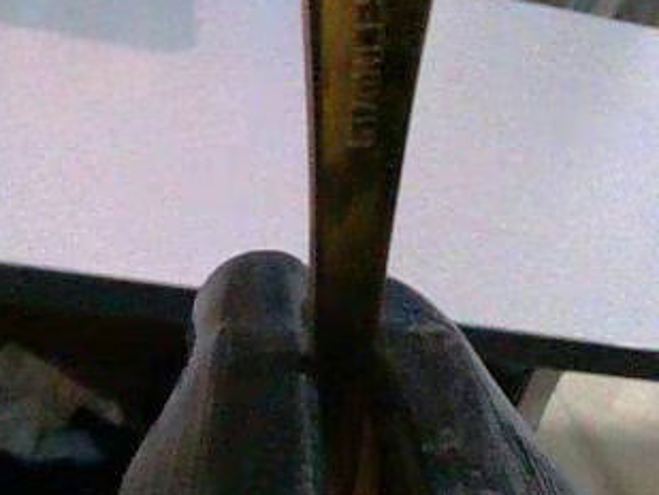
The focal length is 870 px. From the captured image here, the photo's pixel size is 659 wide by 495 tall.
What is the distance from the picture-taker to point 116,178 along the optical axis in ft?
1.145

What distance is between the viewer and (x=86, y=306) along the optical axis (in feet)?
0.919

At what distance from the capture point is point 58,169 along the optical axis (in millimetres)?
343

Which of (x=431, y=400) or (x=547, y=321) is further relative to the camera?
(x=547, y=321)

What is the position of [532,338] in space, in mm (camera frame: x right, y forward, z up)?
(73, 323, -33)

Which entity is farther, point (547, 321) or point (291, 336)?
point (547, 321)

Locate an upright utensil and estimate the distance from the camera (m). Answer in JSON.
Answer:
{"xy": [374, 18], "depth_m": 0.060}

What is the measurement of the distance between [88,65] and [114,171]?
0.136 metres

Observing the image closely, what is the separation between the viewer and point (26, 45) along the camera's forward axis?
0.467 metres

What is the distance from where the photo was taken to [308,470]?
0.203 feet

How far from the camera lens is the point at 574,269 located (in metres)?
0.380

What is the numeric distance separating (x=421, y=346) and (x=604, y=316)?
29.2cm

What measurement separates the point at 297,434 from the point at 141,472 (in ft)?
0.041

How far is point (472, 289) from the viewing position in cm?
34.3

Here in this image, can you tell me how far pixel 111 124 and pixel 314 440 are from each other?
35.4cm

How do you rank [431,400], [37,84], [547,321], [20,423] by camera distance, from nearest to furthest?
[431,400]
[547,321]
[37,84]
[20,423]

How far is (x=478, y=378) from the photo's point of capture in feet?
0.245

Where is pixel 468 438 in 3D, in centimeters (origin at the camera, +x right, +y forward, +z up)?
(1.0, 6.7, -1.4)
